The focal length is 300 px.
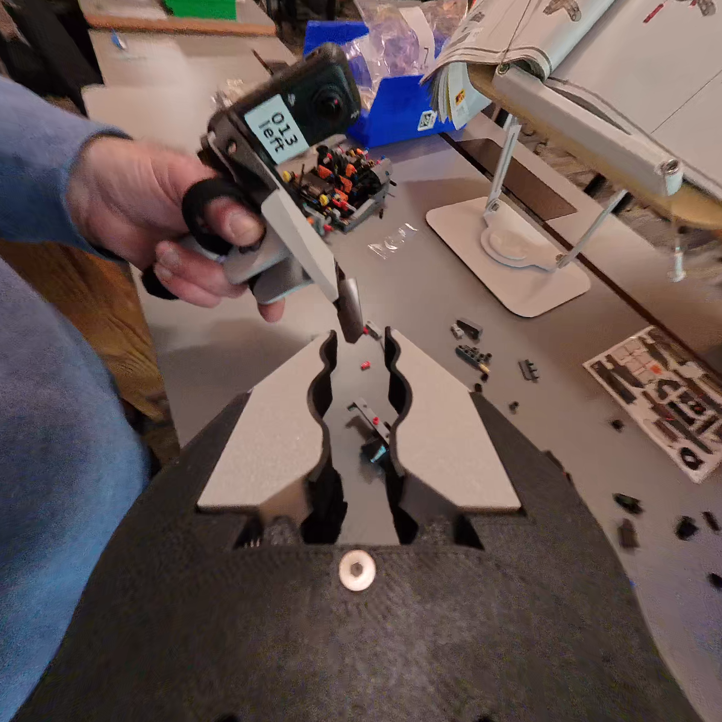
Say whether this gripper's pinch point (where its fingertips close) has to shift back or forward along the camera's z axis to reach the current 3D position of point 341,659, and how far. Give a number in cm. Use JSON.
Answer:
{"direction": "back", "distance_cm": 11.2}

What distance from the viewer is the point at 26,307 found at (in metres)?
0.192

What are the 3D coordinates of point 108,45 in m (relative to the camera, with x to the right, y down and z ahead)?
(-0.921, -1.153, 1.107)

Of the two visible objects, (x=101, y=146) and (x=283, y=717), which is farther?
(x=101, y=146)

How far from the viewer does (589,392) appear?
1.126 ft

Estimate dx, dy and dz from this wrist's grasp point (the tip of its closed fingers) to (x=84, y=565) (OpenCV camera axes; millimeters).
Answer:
(-179, 147, 43)

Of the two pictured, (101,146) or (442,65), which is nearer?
(101,146)

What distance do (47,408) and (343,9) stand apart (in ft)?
16.946

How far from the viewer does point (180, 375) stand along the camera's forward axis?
284mm

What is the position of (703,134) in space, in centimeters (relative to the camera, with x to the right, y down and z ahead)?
(28.2, -18.7, 24.9)

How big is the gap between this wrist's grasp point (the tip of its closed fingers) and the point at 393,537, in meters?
0.182

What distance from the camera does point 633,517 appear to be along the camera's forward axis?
0.911 feet

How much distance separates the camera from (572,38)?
10.98 inches

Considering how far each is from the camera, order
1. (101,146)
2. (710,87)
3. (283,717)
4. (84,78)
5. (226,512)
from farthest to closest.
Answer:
(84,78), (710,87), (101,146), (226,512), (283,717)

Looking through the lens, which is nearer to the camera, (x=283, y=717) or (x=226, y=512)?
(x=283, y=717)

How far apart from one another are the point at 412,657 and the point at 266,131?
0.932 ft

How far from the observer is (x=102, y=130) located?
7.83 inches

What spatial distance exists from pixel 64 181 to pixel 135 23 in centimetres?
176.3

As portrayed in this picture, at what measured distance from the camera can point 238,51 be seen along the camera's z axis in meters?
1.264

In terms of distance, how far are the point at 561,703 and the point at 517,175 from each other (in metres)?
0.726

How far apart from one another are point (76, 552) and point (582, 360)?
19.40 inches

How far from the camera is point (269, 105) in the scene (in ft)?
0.676

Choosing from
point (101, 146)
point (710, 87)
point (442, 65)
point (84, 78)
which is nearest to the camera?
point (101, 146)

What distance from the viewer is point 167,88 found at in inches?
21.64

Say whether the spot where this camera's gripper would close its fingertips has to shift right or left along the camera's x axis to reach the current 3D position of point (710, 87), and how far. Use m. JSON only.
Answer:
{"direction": "right", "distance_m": 0.284}

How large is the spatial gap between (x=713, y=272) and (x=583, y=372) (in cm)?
327.3

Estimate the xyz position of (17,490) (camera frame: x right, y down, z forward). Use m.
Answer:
(-0.170, 0.064, 0.149)
